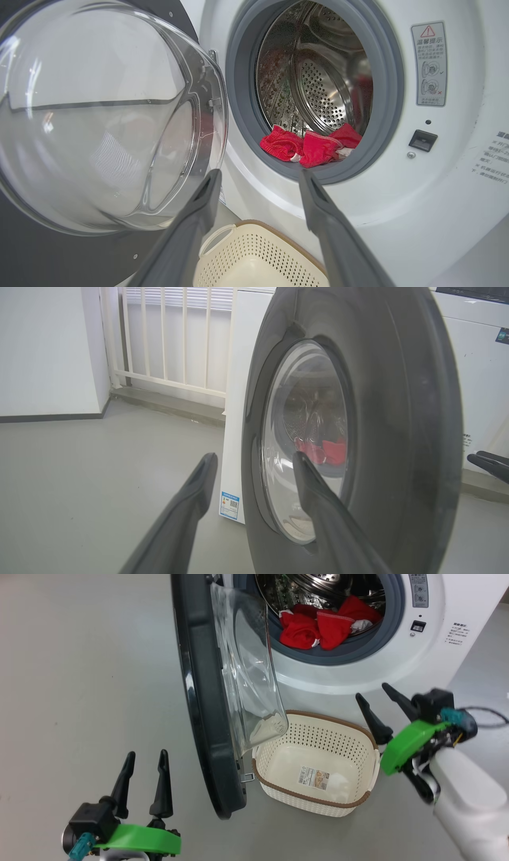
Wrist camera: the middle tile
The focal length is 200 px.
How far would I have to move to get from the white railing located at <164, 339> to the spot at pixel <77, 545> in a straight line? A rough figure will do. Tell me briefly.
=> Best guess: 1161 millimetres.
In this picture, how far from the camera is the spot at pixel <76, 353>? A rough figure will do. Tell me briefly.
=> Roughly 1197 millimetres from the viewpoint.
Is the white wall located at <44, 346> at less than 900 millimetres from the camera?
=> no
Which object lies further away from the lens, the spot at pixel <189, 371> or the spot at pixel <139, 448>? Tell me briefly.
=> That would be the spot at pixel <189, 371>.
what is distance of the white railing located at <164, 339> to the camera
A rough figure will do. Tell me briefly.
=> Roughly 1257 millimetres.
